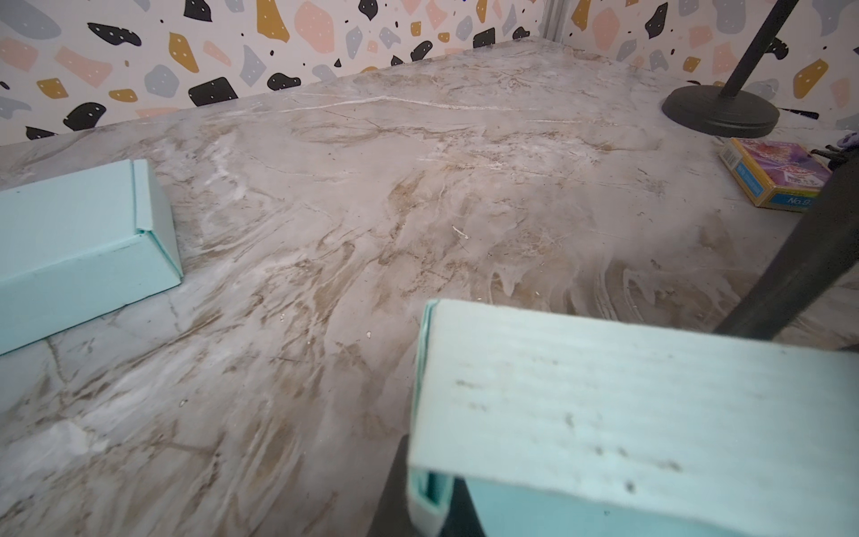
How far is the teal box at 87,236 in front of your fingers, counting only the direction they point? Round it. -> ~5 inches
To point the jaws dead-on at the teal box at 87,236, how much should they move horizontally and vertically in the gripper frame? Round it. -> 8 inches to the left; 1 inch up
